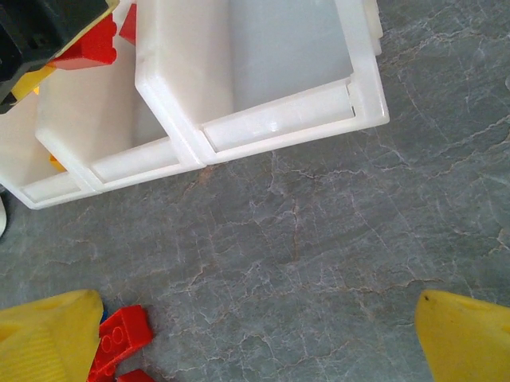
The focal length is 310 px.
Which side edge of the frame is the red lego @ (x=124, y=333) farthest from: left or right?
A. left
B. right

B. right

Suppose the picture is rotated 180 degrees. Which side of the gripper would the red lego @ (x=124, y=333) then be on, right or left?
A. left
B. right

B. right

